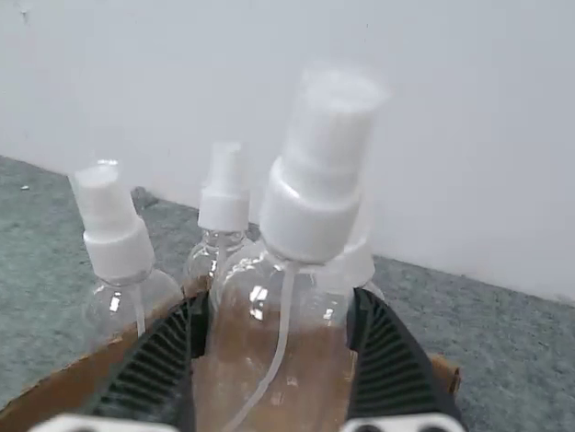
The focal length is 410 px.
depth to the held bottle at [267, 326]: 11 centimeters
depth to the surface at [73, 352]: 27 centimeters
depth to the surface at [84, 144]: 50 centimeters
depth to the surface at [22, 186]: 51 centimeters
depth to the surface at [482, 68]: 28 centimeters
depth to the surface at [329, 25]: 32 centimeters
